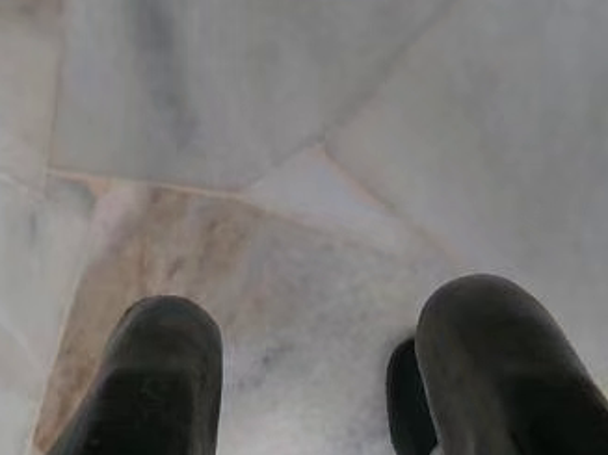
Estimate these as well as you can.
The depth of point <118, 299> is 65.2 cm.
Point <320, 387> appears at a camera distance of 64.1 cm.
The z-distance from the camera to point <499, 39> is 64.1 cm.
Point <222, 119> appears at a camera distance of 65.0 cm.
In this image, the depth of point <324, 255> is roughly 64.3 cm.
